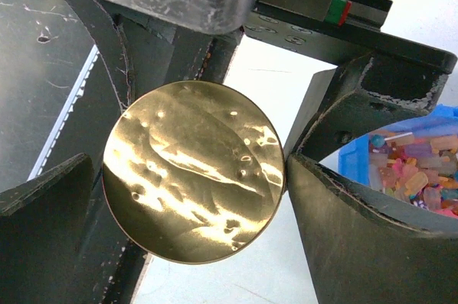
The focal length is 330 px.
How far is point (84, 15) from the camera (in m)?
0.124
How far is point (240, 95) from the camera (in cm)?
14.8
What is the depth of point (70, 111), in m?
0.379
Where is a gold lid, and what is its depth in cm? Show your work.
Pixel: (194, 156)
Endpoints: (194, 81), (194, 263)
Span in the image = 263 − 81 = 182 px
Real span ≈ 7.9 cm
Depth = focal length × real span / span in the image = 330 × 7.9 / 182 = 14.3 cm
